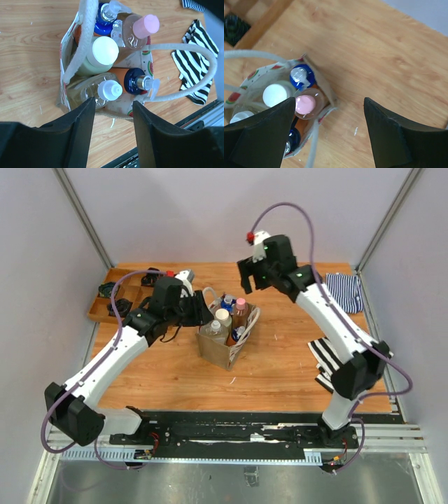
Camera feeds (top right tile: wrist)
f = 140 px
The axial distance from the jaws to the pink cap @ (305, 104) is 0.03 m.
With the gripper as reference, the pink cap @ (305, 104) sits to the left.
